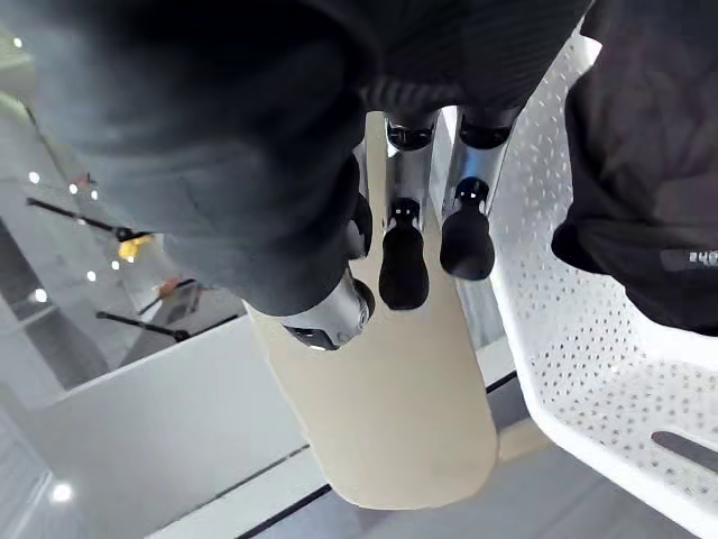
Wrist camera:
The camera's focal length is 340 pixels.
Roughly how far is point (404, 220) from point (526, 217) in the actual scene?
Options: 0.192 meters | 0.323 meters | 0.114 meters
0.192 meters
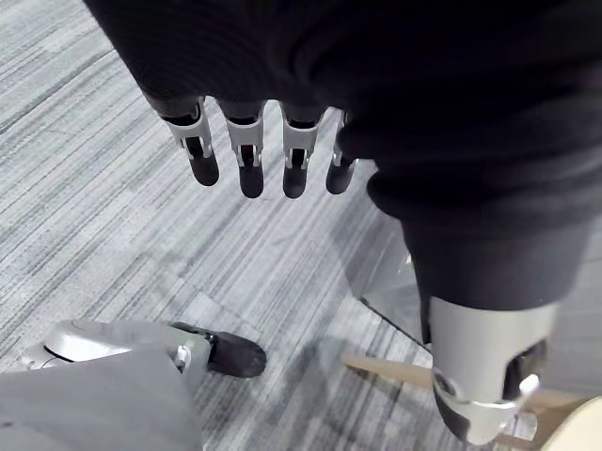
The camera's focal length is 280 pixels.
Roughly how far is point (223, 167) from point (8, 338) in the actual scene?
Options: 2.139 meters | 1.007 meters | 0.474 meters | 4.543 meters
0.474 meters
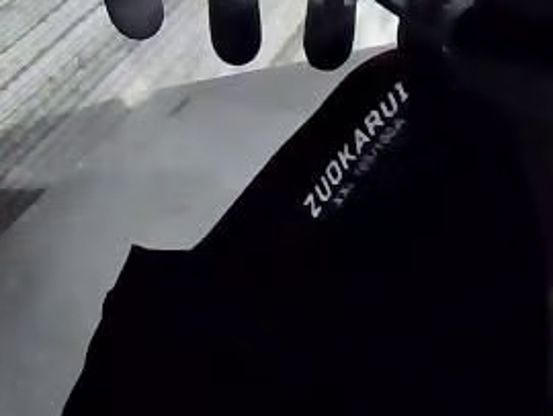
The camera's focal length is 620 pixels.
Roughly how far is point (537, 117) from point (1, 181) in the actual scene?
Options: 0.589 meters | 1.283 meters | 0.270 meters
0.589 meters
